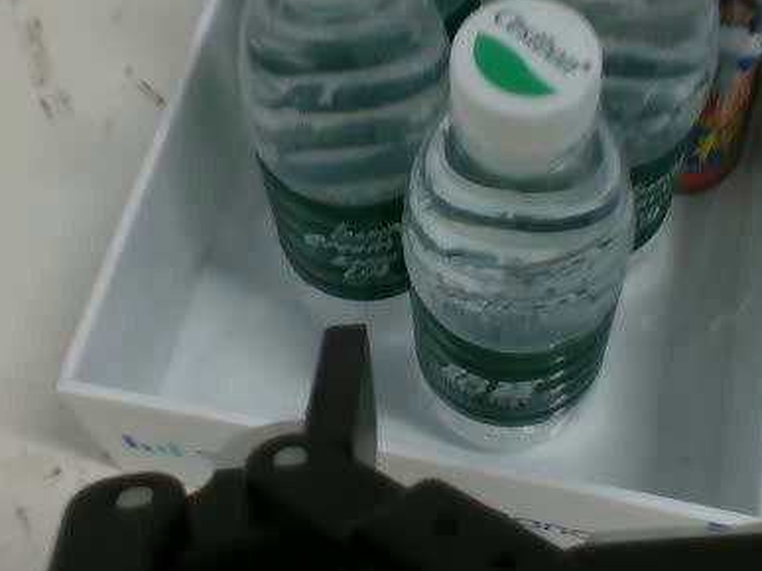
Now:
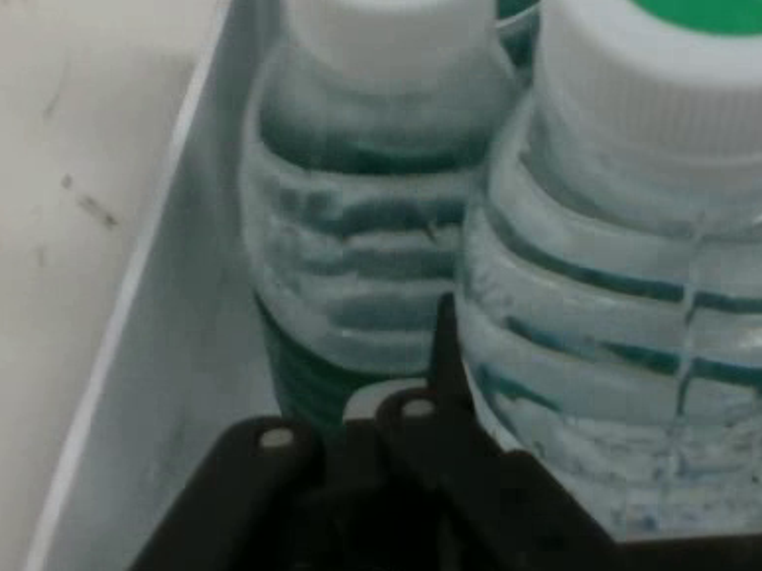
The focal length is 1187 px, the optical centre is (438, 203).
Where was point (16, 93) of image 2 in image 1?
[90, 2]
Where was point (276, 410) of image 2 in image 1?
[283, 243]
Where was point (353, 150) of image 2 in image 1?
[305, 39]
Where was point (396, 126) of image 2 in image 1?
[330, 23]
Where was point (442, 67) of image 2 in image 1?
out of view
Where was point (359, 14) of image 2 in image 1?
out of view
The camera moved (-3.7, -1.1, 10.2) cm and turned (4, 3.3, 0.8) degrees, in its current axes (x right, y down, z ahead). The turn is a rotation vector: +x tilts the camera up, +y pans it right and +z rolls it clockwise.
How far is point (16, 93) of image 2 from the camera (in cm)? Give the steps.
Match in image 1: (90, 2)
Lens distortion: small
With the camera's turn undone = (90, 2) rotated by (-4, -3.3, -0.8) degrees = (16, 89)
Parallax in y = 89 - 93 = -4 px, too small to triangulate
Estimated depth ~ 38.1 cm
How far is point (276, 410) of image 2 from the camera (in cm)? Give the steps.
Match in image 1: (283, 243)
Lens distortion: small
With the camera's turn undone = (283, 243) rotated by (-4, -3.3, -0.8) degrees = (213, 330)
Parallax in y = 330 - 410 = -80 px
Pixels from centre = 330 - 203 = 127 px
Depth = (focal length * move down - pixels from centre * move ahead) / parallax = (1187 * (-1.1) - 127 * 10.2) / (-80) = (-1305.7 - 1295.4) / (-80) = -2601.1 / (-80) = 32.5 cm
